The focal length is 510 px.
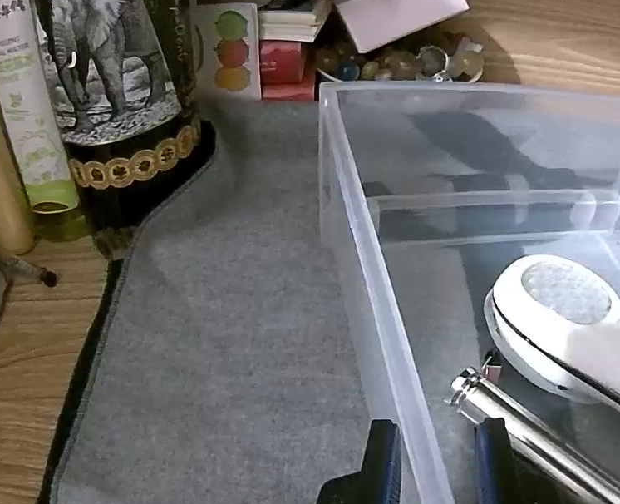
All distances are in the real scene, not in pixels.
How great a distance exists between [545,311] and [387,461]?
3.72 inches

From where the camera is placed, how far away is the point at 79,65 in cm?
18.1

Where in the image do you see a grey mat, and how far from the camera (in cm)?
[225,310], 21.3 cm

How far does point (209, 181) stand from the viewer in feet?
0.79

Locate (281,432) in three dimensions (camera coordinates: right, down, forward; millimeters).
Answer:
(-12, 62, 172)

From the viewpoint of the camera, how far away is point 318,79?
0.959 ft

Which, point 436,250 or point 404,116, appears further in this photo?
point 436,250

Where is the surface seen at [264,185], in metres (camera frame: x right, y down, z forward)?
(-0.024, -0.034, 0.263)

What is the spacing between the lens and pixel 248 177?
264 mm

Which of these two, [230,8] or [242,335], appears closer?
[242,335]

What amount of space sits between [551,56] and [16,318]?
40.7cm

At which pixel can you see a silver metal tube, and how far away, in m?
(574, 468), 0.134 m

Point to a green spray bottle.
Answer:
[17, 52]

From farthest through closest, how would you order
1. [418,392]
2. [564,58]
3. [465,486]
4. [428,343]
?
[564,58]
[428,343]
[465,486]
[418,392]

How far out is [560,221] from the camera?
0.794ft

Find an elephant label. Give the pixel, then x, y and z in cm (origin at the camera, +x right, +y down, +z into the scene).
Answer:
(109, 19), at (-8.2, -8.8, 17.2)

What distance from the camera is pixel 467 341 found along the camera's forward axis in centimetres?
19.4

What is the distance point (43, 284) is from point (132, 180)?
0.09 metres

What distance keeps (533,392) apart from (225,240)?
15.1 centimetres

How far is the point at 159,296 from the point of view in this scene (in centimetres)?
21.7

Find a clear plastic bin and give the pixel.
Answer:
(358,235)

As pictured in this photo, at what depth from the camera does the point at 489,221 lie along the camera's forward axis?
0.24 metres
